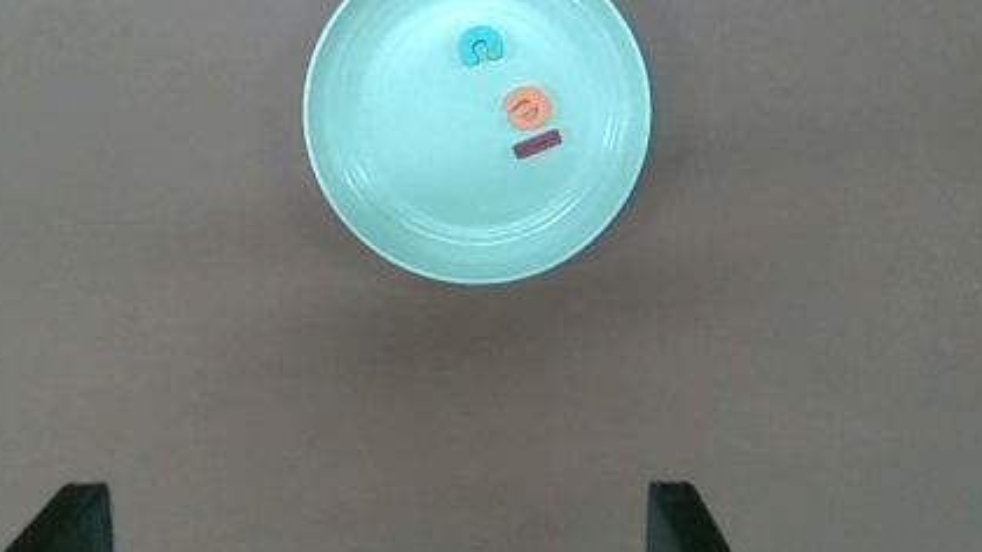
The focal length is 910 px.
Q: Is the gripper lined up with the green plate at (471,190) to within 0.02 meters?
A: no
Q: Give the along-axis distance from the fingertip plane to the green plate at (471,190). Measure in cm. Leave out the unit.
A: 38.0
